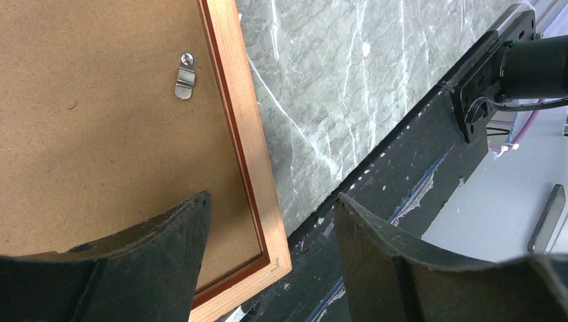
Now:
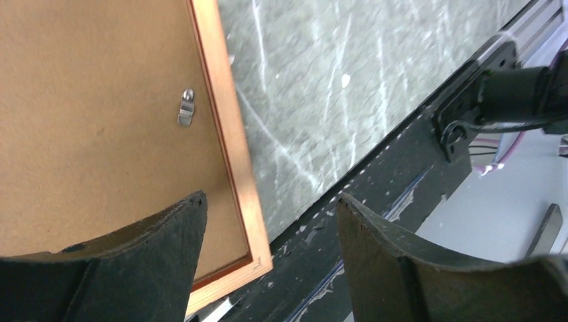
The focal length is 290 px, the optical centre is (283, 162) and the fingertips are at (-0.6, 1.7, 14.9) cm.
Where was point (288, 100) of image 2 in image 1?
[304, 71]
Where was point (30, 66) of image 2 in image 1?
out of view
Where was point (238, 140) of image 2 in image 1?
[250, 118]
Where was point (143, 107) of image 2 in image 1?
[129, 74]
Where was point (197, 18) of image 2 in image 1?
out of view
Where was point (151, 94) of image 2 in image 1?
[139, 57]
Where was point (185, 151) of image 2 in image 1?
[185, 131]
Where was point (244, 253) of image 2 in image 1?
[257, 253]
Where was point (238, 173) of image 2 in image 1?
[250, 158]
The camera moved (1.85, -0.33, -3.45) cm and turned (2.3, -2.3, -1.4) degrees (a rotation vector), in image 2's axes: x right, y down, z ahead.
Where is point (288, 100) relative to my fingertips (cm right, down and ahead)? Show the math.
Same point in image 1: (304, 71)
Lens distortion: small
Without the rotation = (304, 71) rotated by (-2.3, 2.3, 1.4) degrees = (317, 84)
Parallax in x = 317 - 288 = 29 px
Pixels from centre = 317 - 283 = 34 px
Depth = (focal length × move right - pixels from centre × move ahead) / parallax = (290 × 1.85 - 34 × (-3.45)) / 29 = (536.5 - (-117.3)) / 29 = 653.8 / 29 = 22.5 cm
Right of the camera = (x - centre x) × depth / focal length = (288 - 283) × 22.5 / 290 = 0.4 cm
Down from the camera = (y - centre y) × depth / focal length = (100 - 162) × 22.5 / 290 = -4.8 cm
Offset = (right, down, depth) - fingertips = (0.4, -4.8, 22.5) - (-0.6, 1.7, 14.9) = (1.0, -6.5, 7.6) cm
Between the fingers? no
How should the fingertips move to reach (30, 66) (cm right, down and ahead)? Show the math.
Same point in image 1: out of view, so can't triangulate
Depth by eye ≈ 13.6 cm
Right of the camera ≈ -12.0 cm
Down from the camera ≈ -4.6 cm
Offset = (right, down, depth) - fingertips = (-12.0, -4.6, 13.6) - (-0.6, 1.7, 14.9) = (-11.4, -6.3, -1.3) cm
Between the fingers? no
